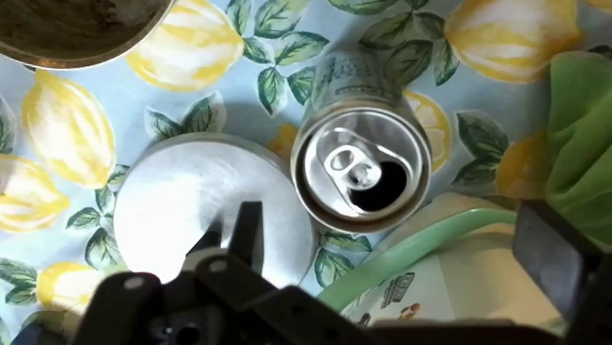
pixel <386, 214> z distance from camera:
19 cm
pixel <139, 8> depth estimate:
31 cm
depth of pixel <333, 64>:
28 cm
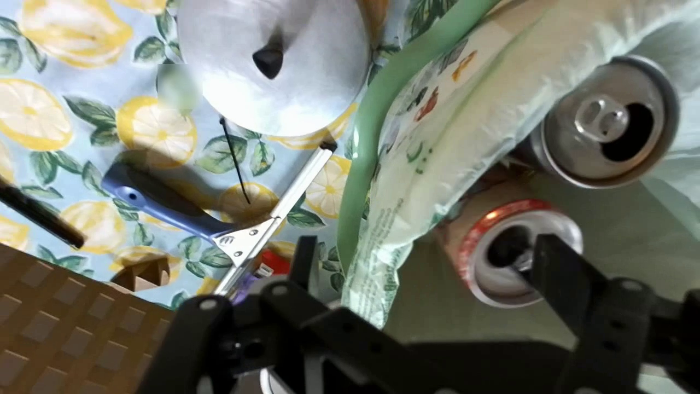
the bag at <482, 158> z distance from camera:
17 cm
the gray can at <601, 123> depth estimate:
16 cm
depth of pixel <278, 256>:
48 cm
